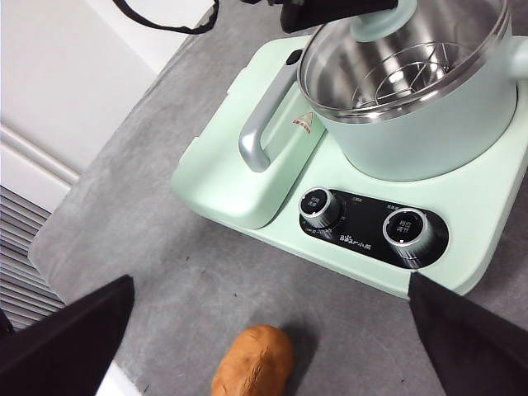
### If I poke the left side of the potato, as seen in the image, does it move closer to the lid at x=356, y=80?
yes

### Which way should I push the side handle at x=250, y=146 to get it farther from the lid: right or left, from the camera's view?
left

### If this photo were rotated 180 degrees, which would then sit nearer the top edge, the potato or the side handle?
the potato

